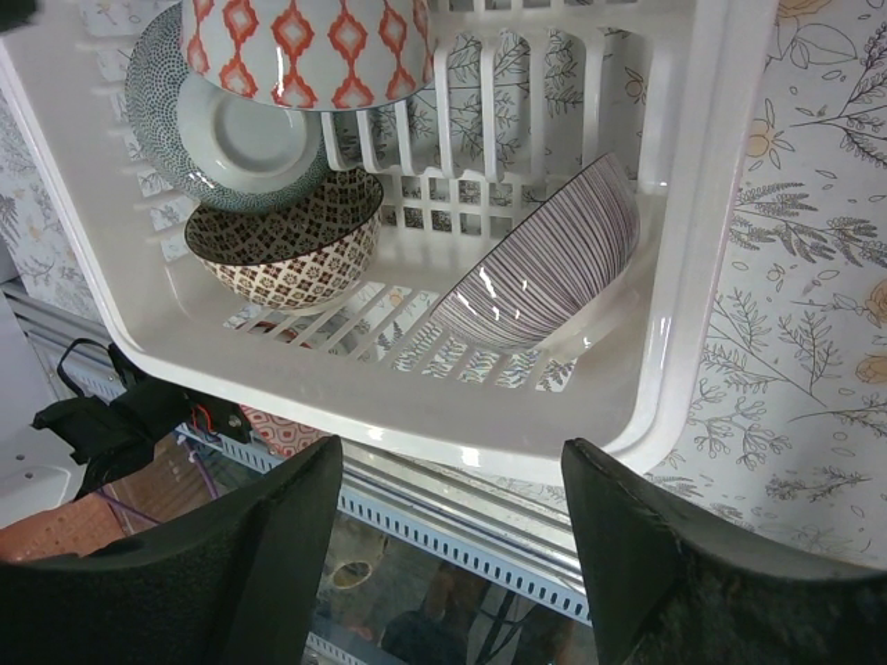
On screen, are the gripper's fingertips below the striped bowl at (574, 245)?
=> yes
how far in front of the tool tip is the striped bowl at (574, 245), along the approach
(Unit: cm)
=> 9.1 centimetres
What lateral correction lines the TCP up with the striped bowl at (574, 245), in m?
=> right by 0.052 metres
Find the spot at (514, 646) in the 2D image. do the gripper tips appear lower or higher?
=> higher
